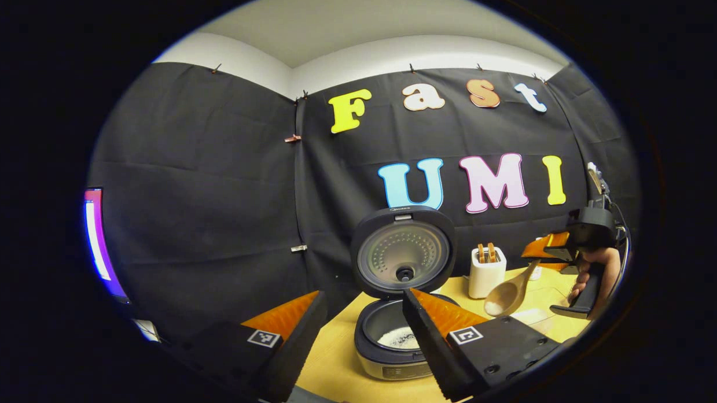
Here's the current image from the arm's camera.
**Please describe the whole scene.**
A gripper with orange-tipped jaws reaches toward a rice cooker on a yellowish tabletop, with a white container and a wooden spoon nearby. Black cloth covers the walls behind, with colourful letters spelling "Fast UMI". At the right, a hand holds another gripper-like device.

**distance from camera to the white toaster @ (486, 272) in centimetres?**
~46.6 cm

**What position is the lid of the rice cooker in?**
The lid is open.

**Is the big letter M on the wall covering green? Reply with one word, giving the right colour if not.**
Pink

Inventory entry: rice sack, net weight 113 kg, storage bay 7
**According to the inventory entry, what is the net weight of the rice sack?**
The rice sack's net weight is listed as 113 kg.

